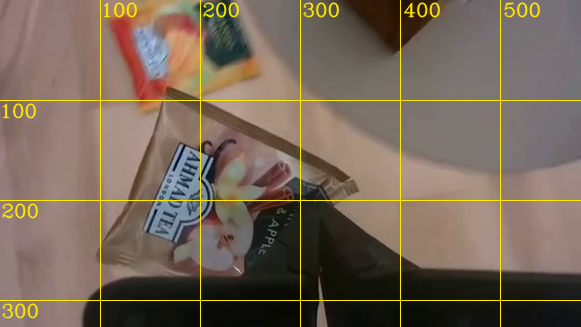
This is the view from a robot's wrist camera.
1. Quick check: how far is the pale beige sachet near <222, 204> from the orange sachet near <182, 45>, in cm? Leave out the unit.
11.8
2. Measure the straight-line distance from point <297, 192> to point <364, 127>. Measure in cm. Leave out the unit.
9.8
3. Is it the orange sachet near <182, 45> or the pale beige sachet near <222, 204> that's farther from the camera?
orange sachet
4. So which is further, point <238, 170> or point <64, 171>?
point <64, 171>
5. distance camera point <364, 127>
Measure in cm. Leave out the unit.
19.0
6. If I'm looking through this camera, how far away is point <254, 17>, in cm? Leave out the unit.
18.8
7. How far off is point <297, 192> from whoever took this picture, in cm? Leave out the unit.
11.1
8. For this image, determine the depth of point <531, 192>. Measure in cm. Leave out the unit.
20.0
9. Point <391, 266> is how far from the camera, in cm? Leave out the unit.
6.2
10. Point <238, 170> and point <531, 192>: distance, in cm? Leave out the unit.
20.7
